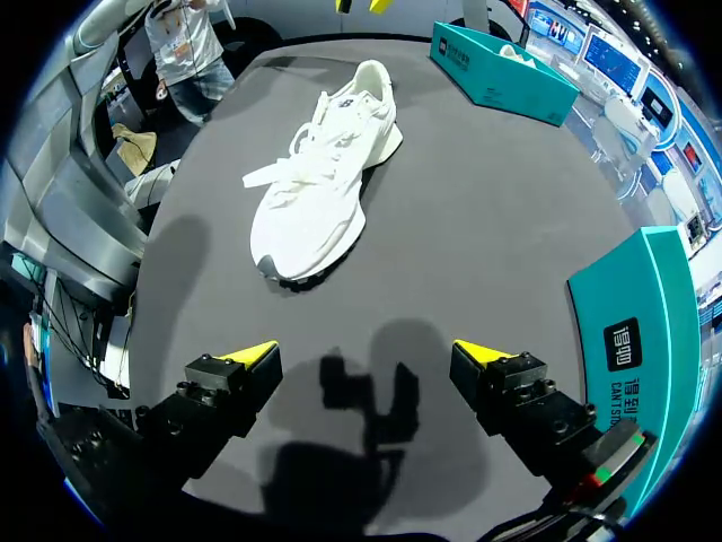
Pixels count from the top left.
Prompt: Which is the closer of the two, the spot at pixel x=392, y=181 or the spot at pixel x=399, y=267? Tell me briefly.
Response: The spot at pixel x=399, y=267 is the nearer one.

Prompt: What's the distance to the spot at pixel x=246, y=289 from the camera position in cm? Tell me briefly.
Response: Looks like 23.5 cm.

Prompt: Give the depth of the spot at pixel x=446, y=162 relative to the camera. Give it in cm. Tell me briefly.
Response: I'd estimate 31.6 cm.

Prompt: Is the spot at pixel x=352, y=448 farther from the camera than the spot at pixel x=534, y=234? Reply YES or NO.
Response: NO

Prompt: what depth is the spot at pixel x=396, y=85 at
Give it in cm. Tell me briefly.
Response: Its depth is about 43.0 cm.

